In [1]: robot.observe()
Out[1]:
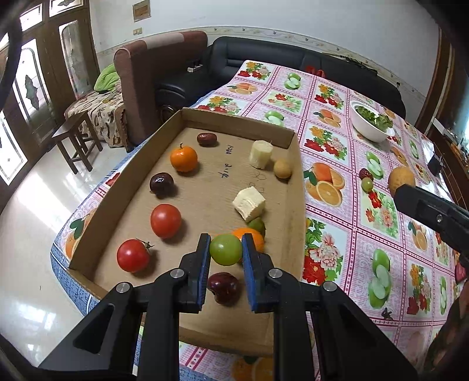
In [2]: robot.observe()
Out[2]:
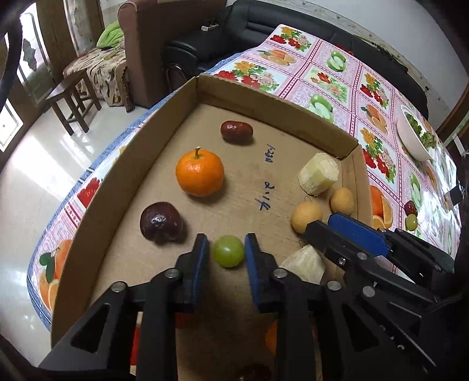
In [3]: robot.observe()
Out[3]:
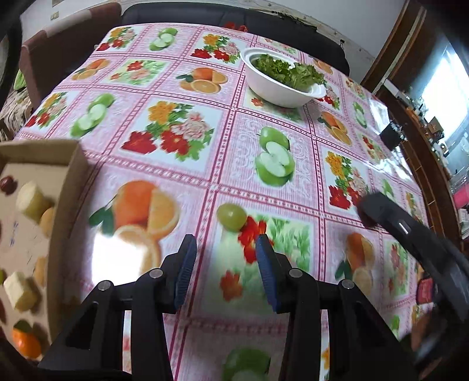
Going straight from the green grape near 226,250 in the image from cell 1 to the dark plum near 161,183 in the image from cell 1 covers 5.1 in.
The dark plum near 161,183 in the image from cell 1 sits 8.0 in from the camera.
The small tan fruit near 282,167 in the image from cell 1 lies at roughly 9.3 in from the camera.
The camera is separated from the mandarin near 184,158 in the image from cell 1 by 8.8 in.
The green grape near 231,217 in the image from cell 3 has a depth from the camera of 5.9 in.
